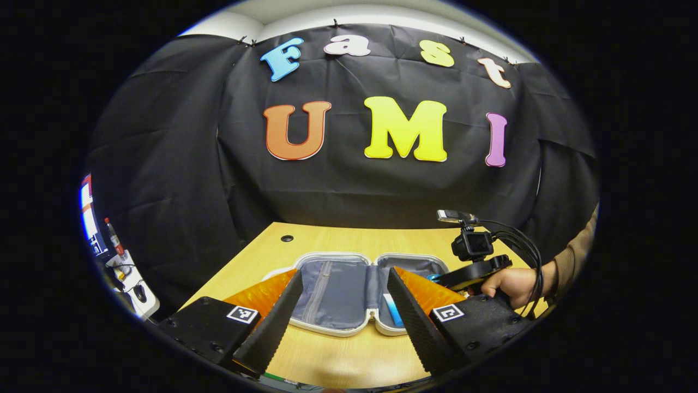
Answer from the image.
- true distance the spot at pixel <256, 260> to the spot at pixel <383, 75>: 93 centimeters.
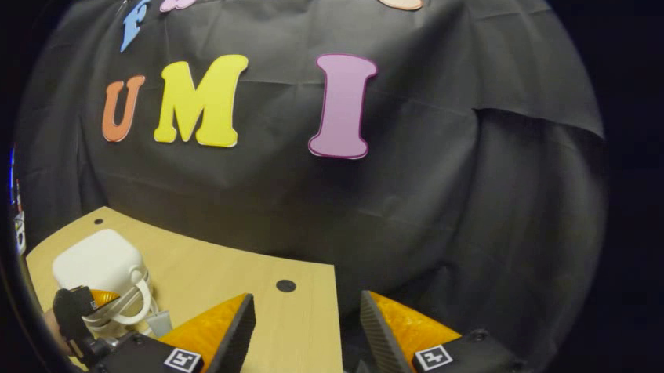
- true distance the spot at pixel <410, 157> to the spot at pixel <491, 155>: 26 centimeters.
